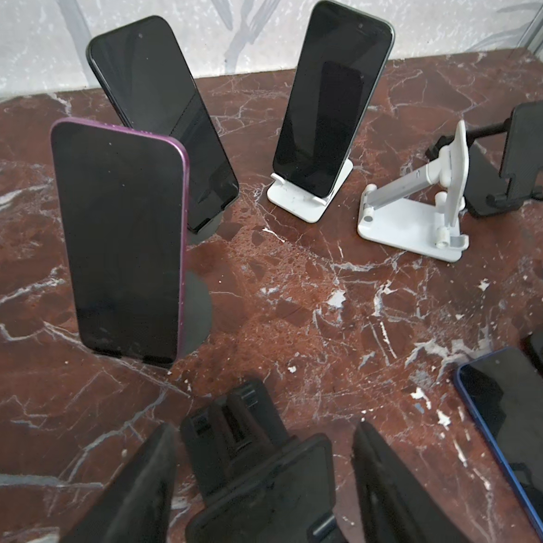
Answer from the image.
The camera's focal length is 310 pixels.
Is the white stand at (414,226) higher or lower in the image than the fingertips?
higher

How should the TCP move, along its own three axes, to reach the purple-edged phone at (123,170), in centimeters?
left 7.4 cm, up 5.5 cm, forward 10.3 cm

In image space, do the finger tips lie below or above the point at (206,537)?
above

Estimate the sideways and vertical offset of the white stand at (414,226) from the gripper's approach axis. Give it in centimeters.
right 16.3 cm, down 3.3 cm

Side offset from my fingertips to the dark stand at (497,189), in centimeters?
right 25.8 cm

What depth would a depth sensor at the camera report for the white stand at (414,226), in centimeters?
34.2 cm

